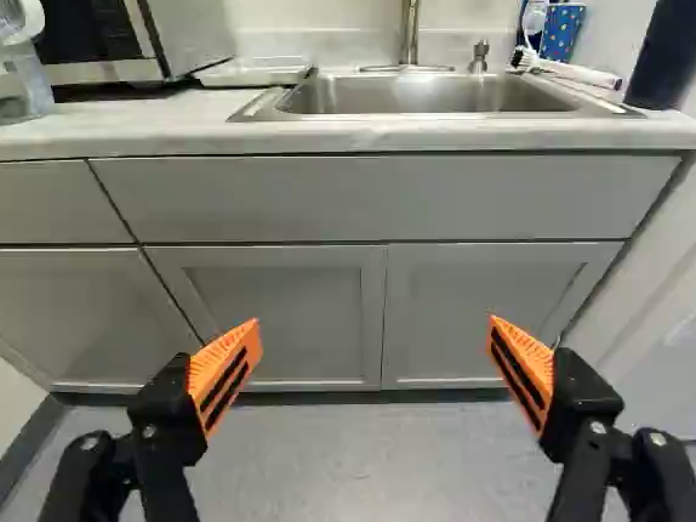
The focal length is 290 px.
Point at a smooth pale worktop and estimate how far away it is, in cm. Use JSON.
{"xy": [129, 128], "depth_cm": 40.9}
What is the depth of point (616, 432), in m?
0.106
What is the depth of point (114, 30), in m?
0.474
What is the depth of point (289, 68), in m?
0.737
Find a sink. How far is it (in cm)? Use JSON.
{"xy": [420, 97], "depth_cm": 78.7}
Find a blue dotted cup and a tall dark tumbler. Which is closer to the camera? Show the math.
Blue dotted cup: pixel (562, 33), depth ≈ 68.3 cm
Tall dark tumbler: pixel (682, 43), depth ≈ 39.9 cm
Compare the depths: 39.9 < 68.3
Answer: tall dark tumbler
